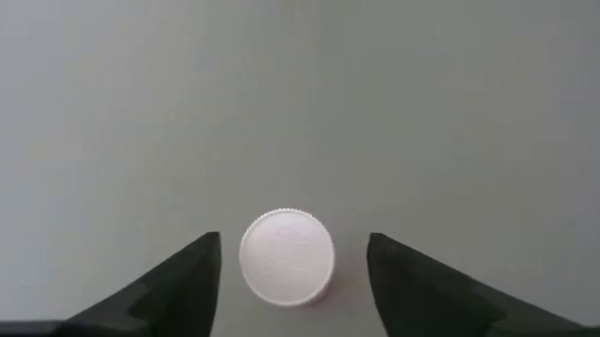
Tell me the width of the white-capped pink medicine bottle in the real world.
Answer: 1.0 in
